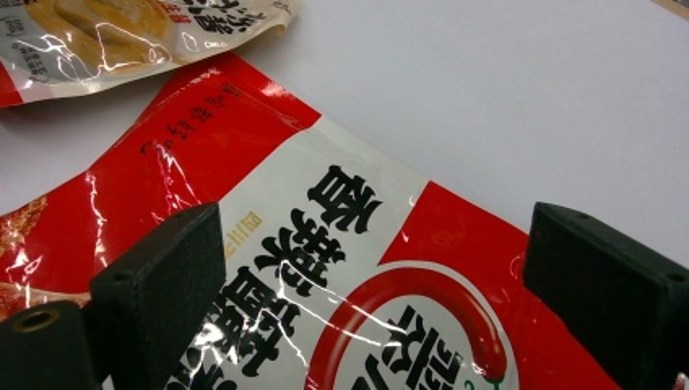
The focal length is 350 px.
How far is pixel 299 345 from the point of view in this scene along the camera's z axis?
110mm

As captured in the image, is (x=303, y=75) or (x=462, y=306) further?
(x=303, y=75)

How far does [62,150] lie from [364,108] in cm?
13.1

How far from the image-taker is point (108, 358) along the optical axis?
0.191ft

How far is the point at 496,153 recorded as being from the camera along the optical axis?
0.583 ft

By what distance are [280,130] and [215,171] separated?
0.108 ft

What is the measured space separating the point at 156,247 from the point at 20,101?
10.5 centimetres

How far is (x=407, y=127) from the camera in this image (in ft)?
0.578

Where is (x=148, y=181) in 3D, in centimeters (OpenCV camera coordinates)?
(-6.3, -0.4, 11.4)

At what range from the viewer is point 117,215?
10.7 centimetres

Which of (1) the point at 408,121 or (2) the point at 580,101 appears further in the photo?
(2) the point at 580,101

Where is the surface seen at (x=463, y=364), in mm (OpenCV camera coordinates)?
(40, 56, 115)

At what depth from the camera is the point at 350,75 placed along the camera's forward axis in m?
0.188

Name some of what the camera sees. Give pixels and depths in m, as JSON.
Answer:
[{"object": "chilli", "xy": [325, 268], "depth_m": 0.126}]

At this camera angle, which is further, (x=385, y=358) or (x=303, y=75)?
(x=303, y=75)

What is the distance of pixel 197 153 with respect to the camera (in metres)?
0.125

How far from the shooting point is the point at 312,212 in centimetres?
13.4

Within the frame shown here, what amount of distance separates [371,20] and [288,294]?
0.576 feet
